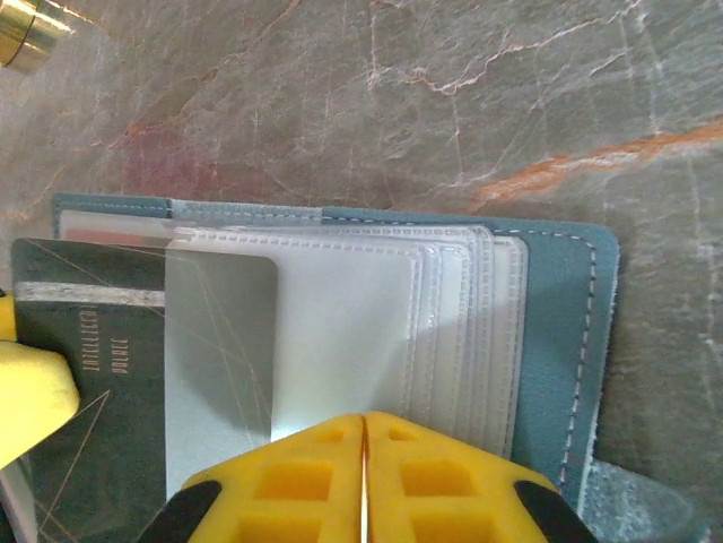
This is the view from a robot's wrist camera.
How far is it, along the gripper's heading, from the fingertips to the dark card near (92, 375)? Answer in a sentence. The dark card near (92, 375) is 0.8 cm ahead.
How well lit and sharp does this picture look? It's evenly lit enough to see things clearly, though the image is a bit grainy and soft.
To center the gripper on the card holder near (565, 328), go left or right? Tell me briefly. Right!
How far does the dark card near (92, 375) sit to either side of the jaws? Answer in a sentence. I'd say 6.1 cm left.
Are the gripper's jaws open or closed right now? Closed, or very nearly.
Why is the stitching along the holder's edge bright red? It isn't red; it's whitish.
